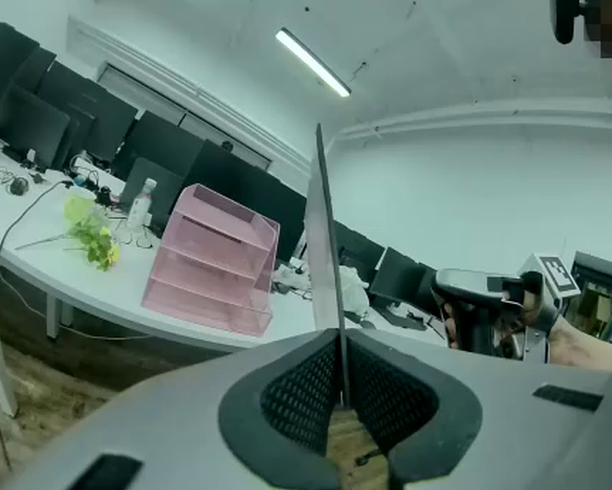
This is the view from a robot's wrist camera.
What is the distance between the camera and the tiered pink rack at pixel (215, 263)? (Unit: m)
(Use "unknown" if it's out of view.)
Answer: 0.48
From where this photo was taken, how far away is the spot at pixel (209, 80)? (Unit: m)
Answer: 2.62
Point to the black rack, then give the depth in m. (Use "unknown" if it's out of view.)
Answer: unknown
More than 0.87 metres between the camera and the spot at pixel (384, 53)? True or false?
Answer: true
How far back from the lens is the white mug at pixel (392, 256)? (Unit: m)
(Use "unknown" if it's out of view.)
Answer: unknown
